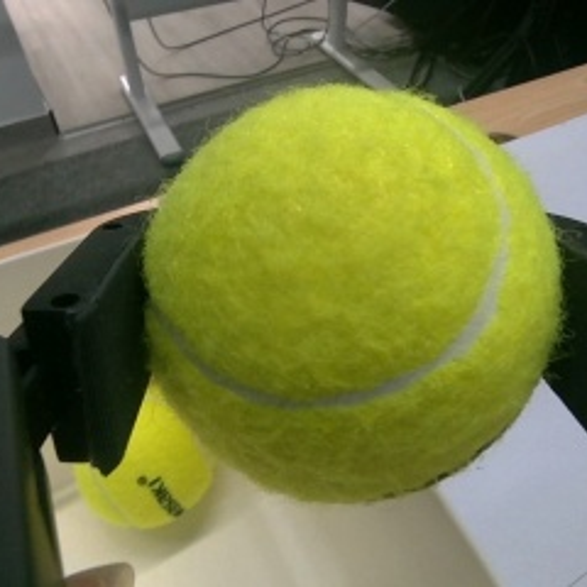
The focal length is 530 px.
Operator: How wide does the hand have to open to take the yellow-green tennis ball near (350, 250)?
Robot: Around 2.6 in
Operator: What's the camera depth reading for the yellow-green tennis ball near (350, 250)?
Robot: Around 2.9 in
